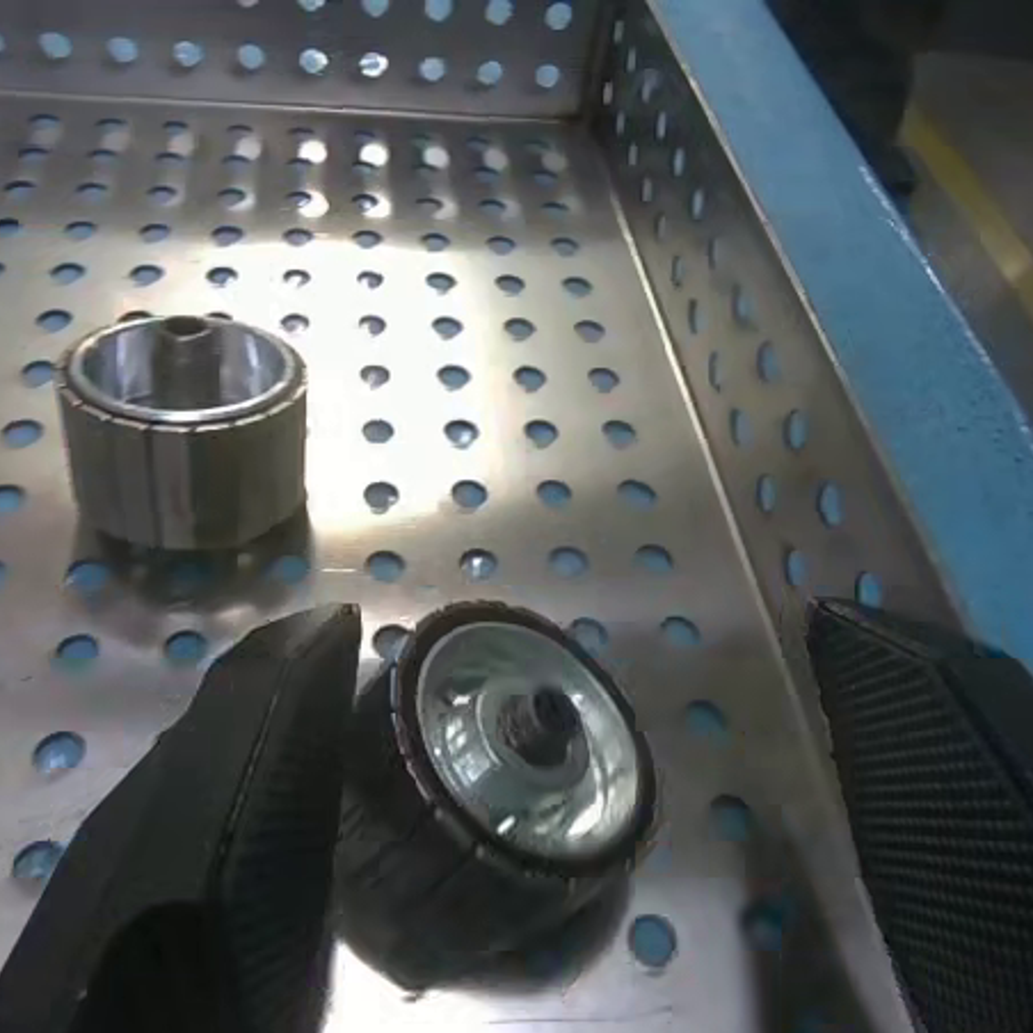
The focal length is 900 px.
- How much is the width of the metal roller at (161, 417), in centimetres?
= 3.2
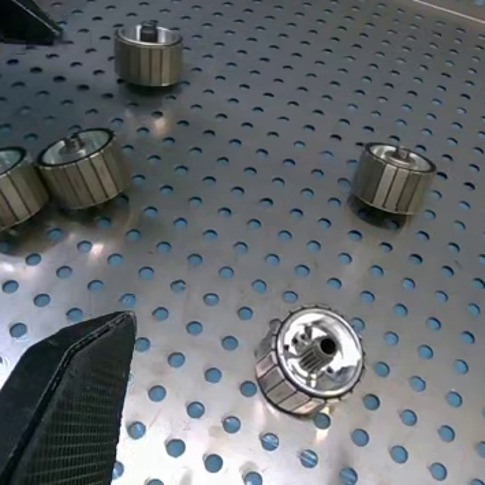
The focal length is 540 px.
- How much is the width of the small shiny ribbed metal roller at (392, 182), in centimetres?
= 3.3
